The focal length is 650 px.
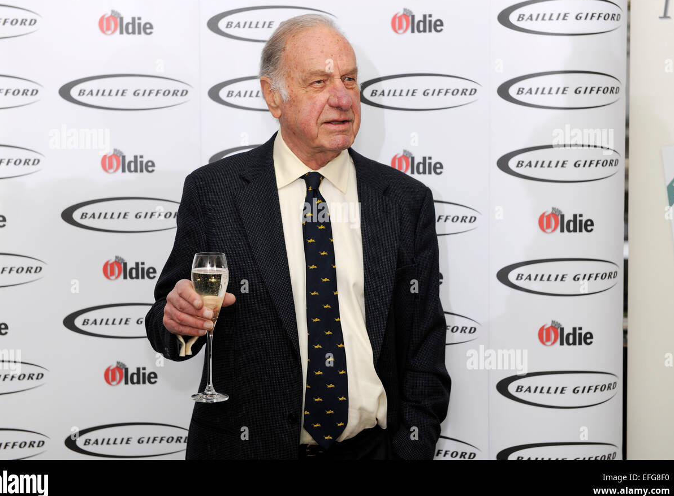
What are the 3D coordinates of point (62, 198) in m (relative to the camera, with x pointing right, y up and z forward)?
(-1.31, 0.24, 3.09)

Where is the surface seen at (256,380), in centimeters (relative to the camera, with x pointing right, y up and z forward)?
(-29, -48, 238)

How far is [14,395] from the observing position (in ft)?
10.2

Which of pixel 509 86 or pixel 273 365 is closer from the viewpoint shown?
pixel 273 365

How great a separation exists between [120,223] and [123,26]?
932 mm

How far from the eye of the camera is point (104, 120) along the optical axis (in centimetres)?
308

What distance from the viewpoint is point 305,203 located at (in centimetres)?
249

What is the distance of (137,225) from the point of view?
3112mm

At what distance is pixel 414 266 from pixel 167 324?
961mm

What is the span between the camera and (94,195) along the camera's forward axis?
310cm

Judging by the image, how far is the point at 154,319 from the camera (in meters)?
2.39

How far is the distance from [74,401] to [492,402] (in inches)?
79.7

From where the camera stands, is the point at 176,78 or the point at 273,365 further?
the point at 176,78

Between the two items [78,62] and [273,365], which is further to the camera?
[78,62]

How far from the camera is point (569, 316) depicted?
3.19 metres

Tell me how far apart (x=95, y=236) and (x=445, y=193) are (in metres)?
1.70

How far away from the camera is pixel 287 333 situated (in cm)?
233

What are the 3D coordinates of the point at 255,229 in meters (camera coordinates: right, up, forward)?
(-0.30, 0.07, 2.40)

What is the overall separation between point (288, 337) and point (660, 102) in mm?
2183

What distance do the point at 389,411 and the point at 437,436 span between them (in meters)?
0.22

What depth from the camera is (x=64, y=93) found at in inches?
121
